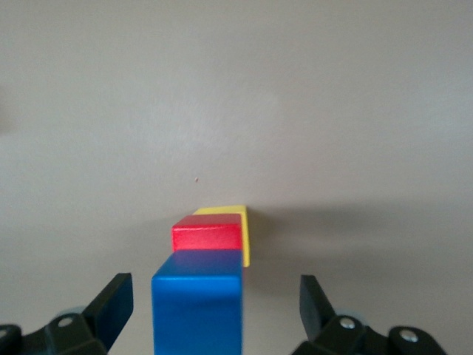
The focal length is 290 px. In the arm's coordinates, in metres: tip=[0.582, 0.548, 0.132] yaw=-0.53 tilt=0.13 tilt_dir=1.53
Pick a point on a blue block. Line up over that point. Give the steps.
Blue block: pixel (196, 286)
Spot straight below the gripper: (219, 282)
Gap right in the picture ≈ -0.012 m
Gap up in the picture ≈ 0.002 m
Picture right, in the arm's axes = (cos(yaw), sin(yaw)) = (cos(-0.53), sin(-0.53)) = (0.863, -0.506)
Picture up, in the arm's axes = (-sin(yaw), cos(yaw)) = (0.506, 0.863)
Move = gap right × picture right + gap up × picture up = -0.012 × (0.863, -0.506) + 0.002 × (0.506, 0.863) = (-0.009, 0.008) m
Goal = tip + move = (0.582, 0.548) + (-0.009, 0.008) = (0.573, 0.556) m
Length of the move = √((-0.009)² + 0.008²) = 0.012 m
Lined up to begin with (within 0.02 m)? 0.012 < 0.02, so yes
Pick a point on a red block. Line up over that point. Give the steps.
Red block: pixel (197, 231)
Spot straight below the gripper: (219, 282)
Gap right in the picture ≈ -0.020 m
Gap up in the picture ≈ 0.023 m
Picture right, in the arm's axes = (cos(yaw), sin(yaw)) = (cos(-0.53), sin(-0.53)) = (0.863, -0.506)
Picture up, in the arm's axes = (-sin(yaw), cos(yaw)) = (0.506, 0.863)
Move = gap right × picture right + gap up × picture up = -0.020 × (0.863, -0.506) + 0.023 × (0.506, 0.863) = (-0.006, 0.030) m
Goal = tip + move = (0.582, 0.548) + (-0.006, 0.030) = (0.576, 0.578) m
Length of the move = √((-0.006)² + 0.030²) = 0.031 m
Lined up to begin with (within 0.02 m)? 0.031 ≥ 0.02, so no
